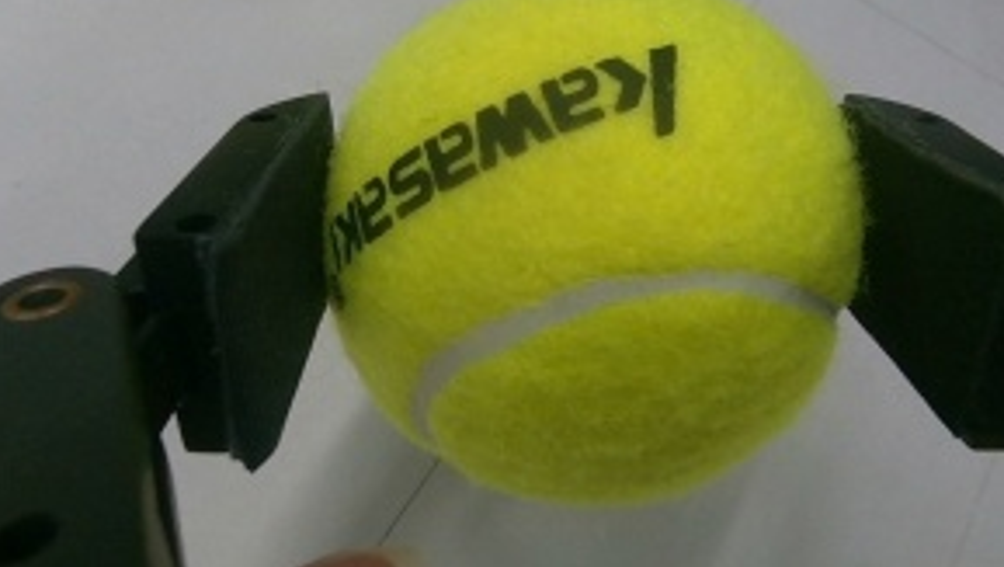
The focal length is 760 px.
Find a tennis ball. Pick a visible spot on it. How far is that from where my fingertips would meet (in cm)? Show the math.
Where the fingertips would meet: pixel (568, 179), depth ≈ 10.8 cm
Tennis ball: pixel (592, 196), depth ≈ 7.8 cm
Ahead = object depth - fingertip depth = 7.8 - 10.8 = -3.0 cm
Right of the fingertips ≈ 0.1 cm
Down from the fingertips ≈ 0.3 cm
Total distance = √(ahead² + right² + down²) = √((-3.0)² + 0.1² + 0.3²) = 3.0 cm
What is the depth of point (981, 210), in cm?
8.2
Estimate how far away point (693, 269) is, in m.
0.078
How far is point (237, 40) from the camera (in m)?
0.168
